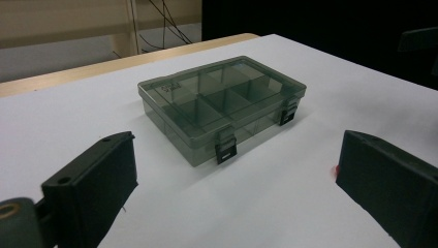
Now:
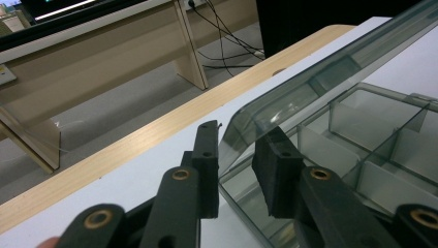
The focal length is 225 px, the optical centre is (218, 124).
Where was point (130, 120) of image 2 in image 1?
hidden
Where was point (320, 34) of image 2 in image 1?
[240, 36]
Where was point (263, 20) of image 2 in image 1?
[206, 20]
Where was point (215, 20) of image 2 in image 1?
[162, 8]
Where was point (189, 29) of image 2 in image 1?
[134, 8]
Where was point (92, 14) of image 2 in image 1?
out of view
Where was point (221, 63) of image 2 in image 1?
hidden
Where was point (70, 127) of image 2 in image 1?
out of view
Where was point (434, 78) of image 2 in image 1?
[289, 72]
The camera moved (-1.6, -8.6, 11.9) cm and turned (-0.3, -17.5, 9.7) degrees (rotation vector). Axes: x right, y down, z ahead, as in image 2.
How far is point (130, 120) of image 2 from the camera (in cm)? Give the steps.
Same point in image 1: hidden, so can't triangulate
Depth ≈ 175.3 cm
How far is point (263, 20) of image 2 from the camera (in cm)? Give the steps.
Same point in image 1: (206, 20)
Lens distortion: small
With the camera's turn undone = (206, 20) rotated by (0.3, 17.5, -9.7) degrees = (257, 14)
Disparity in x = 257 − 263 = -6 px, too small to triangulate
Depth ≈ 128.4 cm
